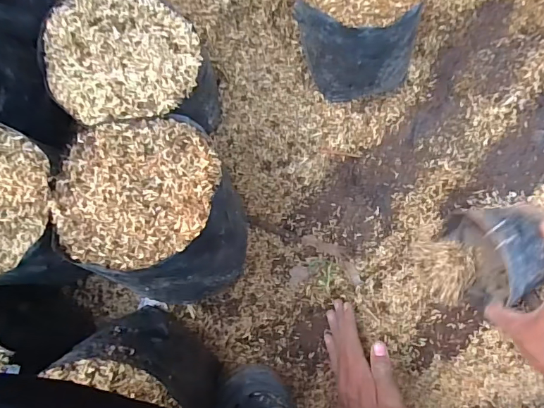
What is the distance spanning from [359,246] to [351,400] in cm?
20.0

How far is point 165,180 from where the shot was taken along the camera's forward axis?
0.426 metres

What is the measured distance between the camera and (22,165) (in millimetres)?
437

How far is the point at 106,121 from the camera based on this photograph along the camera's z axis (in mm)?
455

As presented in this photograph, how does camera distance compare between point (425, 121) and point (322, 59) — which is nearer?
point (322, 59)

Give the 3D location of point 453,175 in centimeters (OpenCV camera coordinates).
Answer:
(25.8, -4.1, 58.9)

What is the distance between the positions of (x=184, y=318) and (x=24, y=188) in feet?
0.769

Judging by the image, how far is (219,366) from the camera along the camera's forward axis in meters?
0.528

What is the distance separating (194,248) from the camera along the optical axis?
0.394m

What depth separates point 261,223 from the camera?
0.574 m

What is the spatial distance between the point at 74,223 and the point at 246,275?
0.736 ft

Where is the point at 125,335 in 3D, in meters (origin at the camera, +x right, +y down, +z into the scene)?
(-0.150, 0.136, 0.446)

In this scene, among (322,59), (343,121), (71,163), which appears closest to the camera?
(71,163)

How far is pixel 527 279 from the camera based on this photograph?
1.460 feet

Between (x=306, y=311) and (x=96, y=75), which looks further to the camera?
(x=306, y=311)

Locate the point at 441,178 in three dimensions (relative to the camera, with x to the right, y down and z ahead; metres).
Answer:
(0.241, -0.036, 0.588)

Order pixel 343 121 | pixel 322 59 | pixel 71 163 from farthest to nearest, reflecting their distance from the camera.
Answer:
1. pixel 343 121
2. pixel 322 59
3. pixel 71 163

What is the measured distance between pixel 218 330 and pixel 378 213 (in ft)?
0.877

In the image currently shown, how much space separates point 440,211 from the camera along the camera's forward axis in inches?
22.60

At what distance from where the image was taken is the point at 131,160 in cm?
43.7

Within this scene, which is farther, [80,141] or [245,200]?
[245,200]

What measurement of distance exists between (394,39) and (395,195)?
0.686 ft

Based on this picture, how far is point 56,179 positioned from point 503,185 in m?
0.557
